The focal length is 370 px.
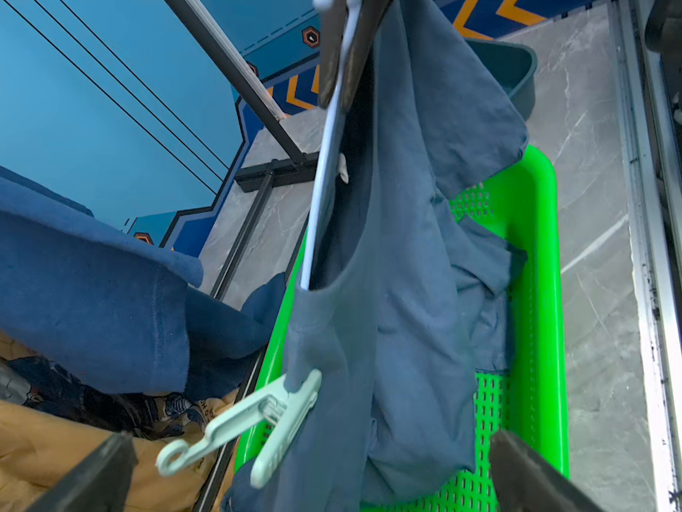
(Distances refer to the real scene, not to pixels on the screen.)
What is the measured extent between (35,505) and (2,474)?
195 millimetres

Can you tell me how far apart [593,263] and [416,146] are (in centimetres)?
25.1

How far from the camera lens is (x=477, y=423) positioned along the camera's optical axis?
0.35 m

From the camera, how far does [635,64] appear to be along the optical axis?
46.5cm

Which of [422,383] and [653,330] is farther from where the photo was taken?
[653,330]

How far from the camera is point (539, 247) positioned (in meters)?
0.31

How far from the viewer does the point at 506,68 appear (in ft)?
1.71

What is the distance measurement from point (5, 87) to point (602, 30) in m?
0.86

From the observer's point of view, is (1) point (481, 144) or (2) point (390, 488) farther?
(2) point (390, 488)

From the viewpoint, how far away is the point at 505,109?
9.54 inches

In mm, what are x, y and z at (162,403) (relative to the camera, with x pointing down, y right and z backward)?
(196, -258, -523)

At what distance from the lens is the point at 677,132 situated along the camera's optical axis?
39.1cm

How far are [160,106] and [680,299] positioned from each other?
0.84 m

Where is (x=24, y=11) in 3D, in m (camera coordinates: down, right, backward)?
(-0.366, -0.506, -0.544)

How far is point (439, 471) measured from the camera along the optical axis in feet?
0.99

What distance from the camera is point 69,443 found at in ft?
0.84

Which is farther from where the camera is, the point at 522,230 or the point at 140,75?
the point at 140,75

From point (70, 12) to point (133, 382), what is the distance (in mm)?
673

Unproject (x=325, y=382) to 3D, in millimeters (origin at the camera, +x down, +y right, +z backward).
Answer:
(57, -9, -183)

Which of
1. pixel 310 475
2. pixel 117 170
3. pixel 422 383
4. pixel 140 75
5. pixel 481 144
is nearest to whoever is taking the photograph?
pixel 310 475

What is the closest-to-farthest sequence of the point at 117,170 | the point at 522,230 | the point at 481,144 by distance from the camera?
the point at 481,144 → the point at 522,230 → the point at 117,170

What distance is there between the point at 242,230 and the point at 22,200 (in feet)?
1.61

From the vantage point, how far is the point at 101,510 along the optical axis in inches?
3.07
